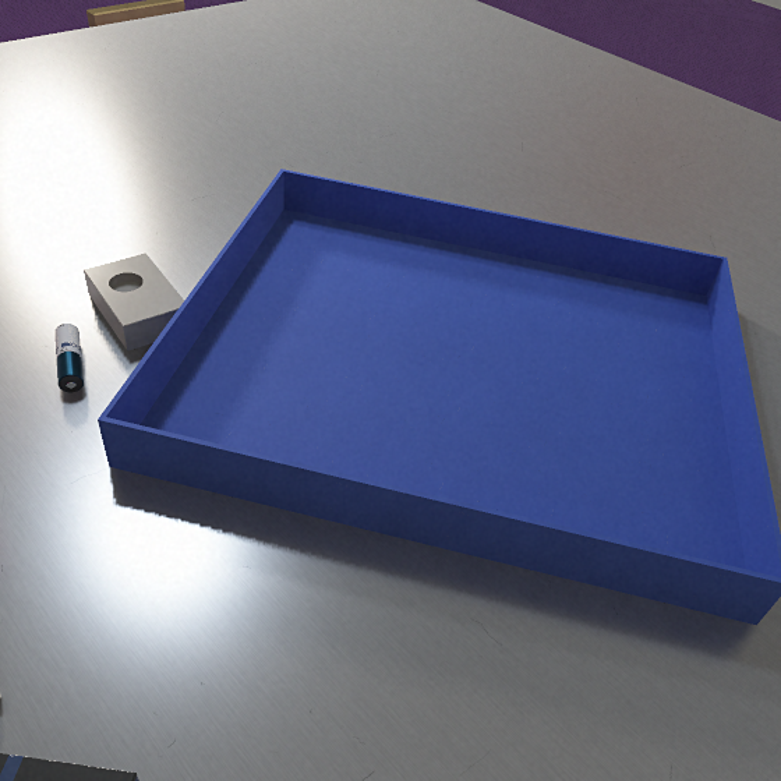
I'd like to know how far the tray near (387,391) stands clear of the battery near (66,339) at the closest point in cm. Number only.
4.1

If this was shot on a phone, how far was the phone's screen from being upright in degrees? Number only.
43

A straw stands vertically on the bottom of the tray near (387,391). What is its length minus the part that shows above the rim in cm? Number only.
3.4

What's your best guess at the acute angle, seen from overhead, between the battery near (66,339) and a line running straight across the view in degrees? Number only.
71

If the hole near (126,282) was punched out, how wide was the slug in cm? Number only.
2.2

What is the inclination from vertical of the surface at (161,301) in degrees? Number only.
90

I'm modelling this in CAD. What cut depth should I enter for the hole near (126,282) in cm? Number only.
0.7

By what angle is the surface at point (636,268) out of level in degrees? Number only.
90

